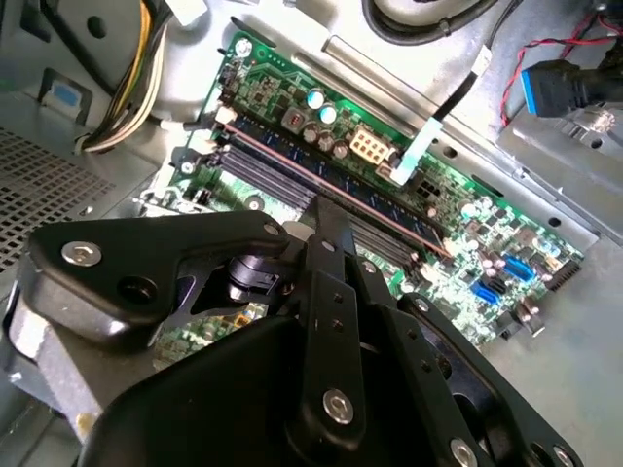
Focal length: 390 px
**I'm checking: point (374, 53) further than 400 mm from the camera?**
No

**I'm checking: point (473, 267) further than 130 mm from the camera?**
Yes

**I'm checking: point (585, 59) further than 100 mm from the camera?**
Yes

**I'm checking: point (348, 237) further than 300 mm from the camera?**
No

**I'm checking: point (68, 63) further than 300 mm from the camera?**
No

